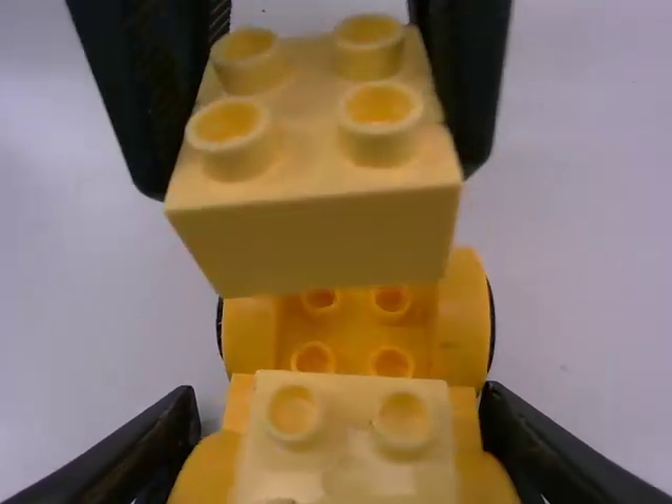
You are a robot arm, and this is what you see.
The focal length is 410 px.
closer to camera: the spot at pixel 502,182 or the spot at pixel 516,402?
Answer:
The spot at pixel 516,402
Would the spot at pixel 602,162 be farther from the viewpoint than the pale yellow brick near 347,424?
Answer:
Yes
Say whether the spot at pixel 539,66 is located less than 90 mm from the camera that shot this.
Answer:
No
Do you think the spot at pixel 624,103 or the spot at pixel 630,455 is closer to the camera?
Answer:
The spot at pixel 630,455
How far are the spot at pixel 516,402 and the pale yellow brick near 347,424 from each other (millimetres)?
Answer:
Around 39 mm
the depth at the spot at pixel 57,445 (millimetres)?
Answer:
Around 97 mm
how far is the spot at pixel 602,162 from the spot at pixel 539,66 in real life
I need it in millimetres.
Answer:
Around 69 mm
